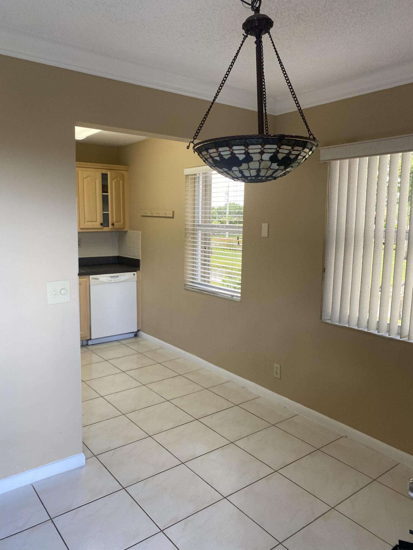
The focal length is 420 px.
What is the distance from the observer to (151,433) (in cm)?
301

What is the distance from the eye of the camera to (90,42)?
2279 millimetres

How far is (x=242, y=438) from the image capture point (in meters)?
2.96

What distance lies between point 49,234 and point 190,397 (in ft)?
6.31

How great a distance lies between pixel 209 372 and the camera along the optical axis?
4168 millimetres

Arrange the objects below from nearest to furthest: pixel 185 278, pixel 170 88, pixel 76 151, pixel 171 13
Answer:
pixel 171 13 < pixel 170 88 < pixel 185 278 < pixel 76 151

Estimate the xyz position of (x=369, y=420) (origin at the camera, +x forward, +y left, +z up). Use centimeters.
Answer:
(285, -111, -100)

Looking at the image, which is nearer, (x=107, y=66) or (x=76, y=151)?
(x=107, y=66)

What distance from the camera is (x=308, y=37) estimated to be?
84.6 inches

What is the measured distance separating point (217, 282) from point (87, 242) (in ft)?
7.31

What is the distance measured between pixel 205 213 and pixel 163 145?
1.04 m

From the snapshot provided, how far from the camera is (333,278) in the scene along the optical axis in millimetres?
2994

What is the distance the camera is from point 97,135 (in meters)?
4.70

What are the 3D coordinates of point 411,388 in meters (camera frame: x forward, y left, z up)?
(2.59, -1.28, -0.71)

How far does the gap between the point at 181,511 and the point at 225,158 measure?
74.8 inches

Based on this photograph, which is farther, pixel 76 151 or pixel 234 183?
pixel 76 151

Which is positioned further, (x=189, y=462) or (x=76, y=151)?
(x=76, y=151)

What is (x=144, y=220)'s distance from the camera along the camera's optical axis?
508 cm

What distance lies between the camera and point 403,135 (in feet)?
8.02

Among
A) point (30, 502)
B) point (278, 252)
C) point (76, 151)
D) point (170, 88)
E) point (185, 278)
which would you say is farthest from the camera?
point (76, 151)

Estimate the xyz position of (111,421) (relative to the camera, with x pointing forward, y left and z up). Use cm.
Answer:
(315, 72, -111)

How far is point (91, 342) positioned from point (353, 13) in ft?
13.8

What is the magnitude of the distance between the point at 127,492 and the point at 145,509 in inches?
7.3
